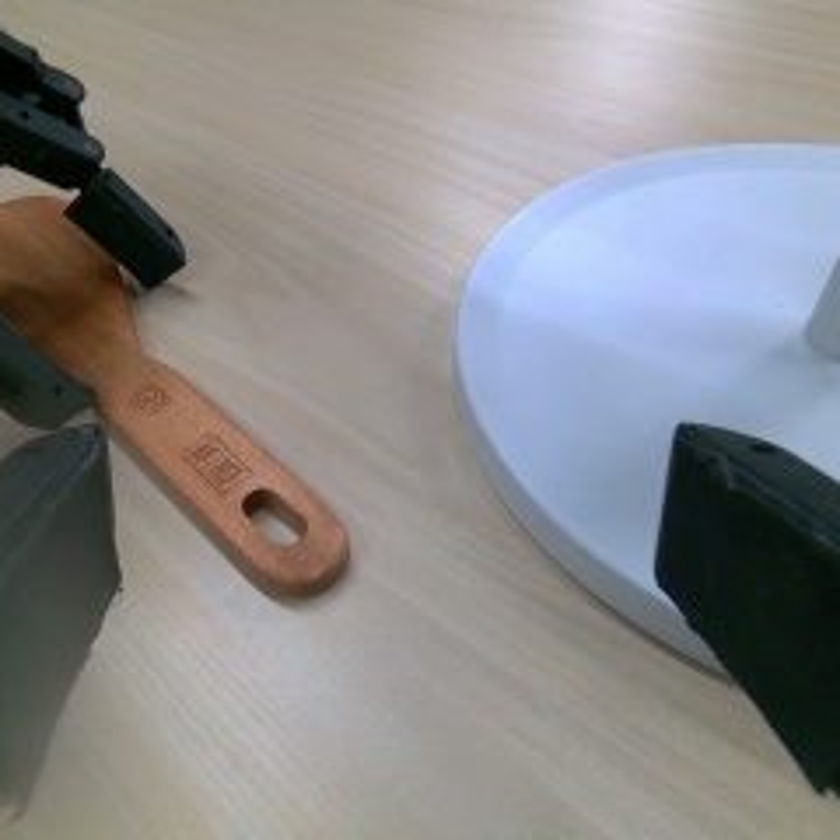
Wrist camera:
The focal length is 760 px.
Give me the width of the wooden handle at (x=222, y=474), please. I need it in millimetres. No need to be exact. about 24 millimetres
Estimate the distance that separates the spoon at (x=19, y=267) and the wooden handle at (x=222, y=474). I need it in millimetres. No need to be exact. about 128 millimetres
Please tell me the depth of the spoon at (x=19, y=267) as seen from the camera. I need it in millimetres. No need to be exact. about 270 millimetres
